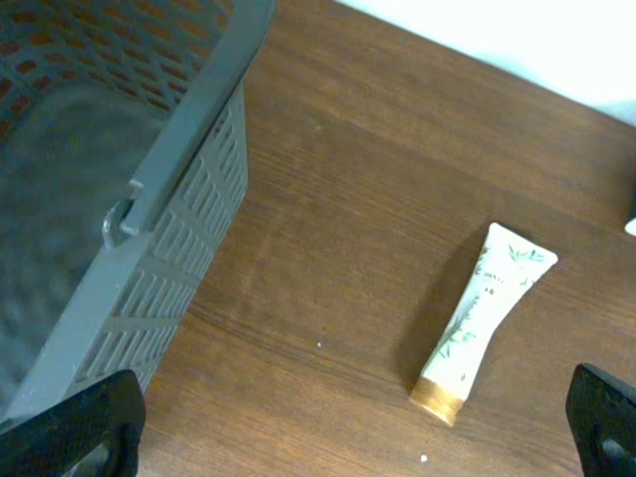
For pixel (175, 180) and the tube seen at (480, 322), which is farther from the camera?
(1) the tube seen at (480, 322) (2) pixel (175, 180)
1
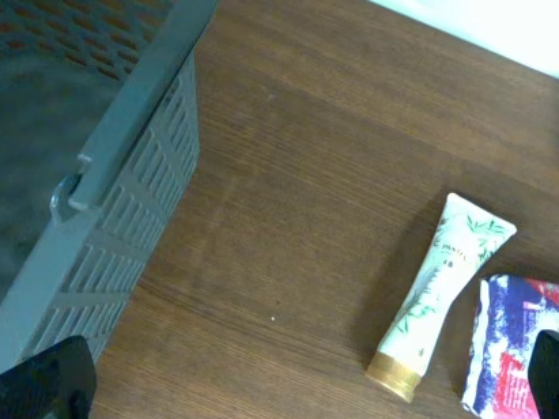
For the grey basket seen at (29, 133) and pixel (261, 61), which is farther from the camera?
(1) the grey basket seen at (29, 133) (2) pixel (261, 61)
2
